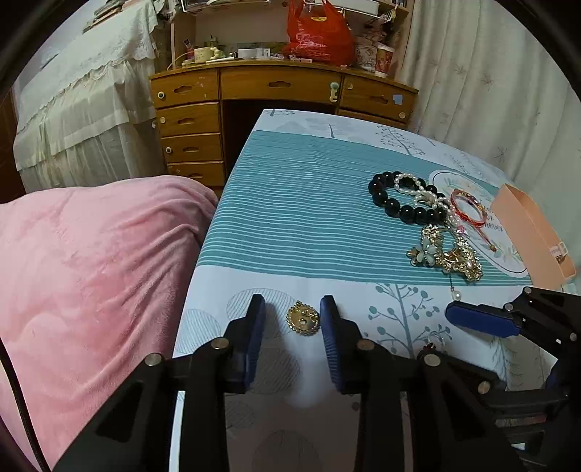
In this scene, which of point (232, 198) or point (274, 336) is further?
point (232, 198)

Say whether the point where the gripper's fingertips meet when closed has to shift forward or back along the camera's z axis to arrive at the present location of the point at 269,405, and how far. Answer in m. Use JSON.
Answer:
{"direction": "back", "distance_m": 0.037}

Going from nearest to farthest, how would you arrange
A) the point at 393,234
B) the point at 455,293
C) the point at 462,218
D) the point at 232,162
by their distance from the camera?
the point at 455,293, the point at 393,234, the point at 462,218, the point at 232,162

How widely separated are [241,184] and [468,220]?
255 mm

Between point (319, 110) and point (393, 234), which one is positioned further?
point (319, 110)

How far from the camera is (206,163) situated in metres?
1.01

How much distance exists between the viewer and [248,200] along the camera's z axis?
19.0 centimetres

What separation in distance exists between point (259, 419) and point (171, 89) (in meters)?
1.09

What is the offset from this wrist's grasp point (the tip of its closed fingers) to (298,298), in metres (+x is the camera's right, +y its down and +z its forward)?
(0.006, -0.003, 0.005)

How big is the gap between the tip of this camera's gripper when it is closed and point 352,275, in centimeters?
4.9

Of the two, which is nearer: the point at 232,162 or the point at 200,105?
the point at 200,105

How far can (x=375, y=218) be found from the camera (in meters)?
0.19

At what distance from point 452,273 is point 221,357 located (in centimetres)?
18.3

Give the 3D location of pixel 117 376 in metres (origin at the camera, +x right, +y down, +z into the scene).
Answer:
(-0.227, 0.172, 0.191)

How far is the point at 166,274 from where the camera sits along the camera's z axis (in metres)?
0.32

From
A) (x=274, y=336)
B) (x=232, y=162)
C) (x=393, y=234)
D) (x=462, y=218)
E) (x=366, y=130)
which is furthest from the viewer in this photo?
(x=232, y=162)

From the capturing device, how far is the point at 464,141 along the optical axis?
52.5cm

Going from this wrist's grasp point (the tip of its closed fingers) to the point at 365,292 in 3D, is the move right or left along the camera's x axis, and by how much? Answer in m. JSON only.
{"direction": "right", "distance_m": 0.050}

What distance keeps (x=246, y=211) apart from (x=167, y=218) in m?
0.26

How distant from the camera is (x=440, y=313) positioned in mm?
130

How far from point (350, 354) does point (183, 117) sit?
1079 millimetres

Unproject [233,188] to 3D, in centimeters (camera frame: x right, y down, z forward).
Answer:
(-5.1, -5.3, 19.8)

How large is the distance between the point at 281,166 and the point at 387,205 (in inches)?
4.57

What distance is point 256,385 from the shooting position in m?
0.10

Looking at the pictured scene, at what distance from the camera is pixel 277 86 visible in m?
0.73

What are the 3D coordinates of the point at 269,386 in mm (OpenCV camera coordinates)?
(-10, 73, 100)

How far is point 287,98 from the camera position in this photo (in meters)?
0.77
